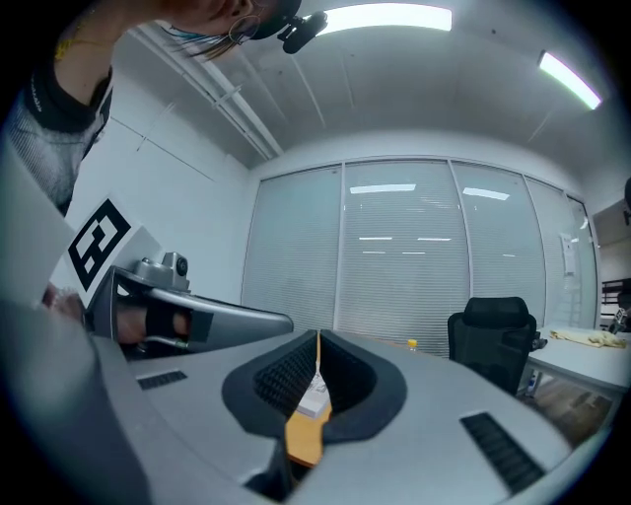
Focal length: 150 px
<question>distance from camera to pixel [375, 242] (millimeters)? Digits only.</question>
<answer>1223</answer>
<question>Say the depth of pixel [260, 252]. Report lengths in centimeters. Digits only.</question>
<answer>158.8</answer>
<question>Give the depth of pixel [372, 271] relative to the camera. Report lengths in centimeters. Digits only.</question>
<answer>118.4</answer>
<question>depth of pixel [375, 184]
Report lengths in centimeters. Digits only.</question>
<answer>132.3</answer>
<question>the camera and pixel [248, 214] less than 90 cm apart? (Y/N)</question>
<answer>N.</answer>
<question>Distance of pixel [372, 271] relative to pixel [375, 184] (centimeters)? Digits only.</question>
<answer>83.5</answer>
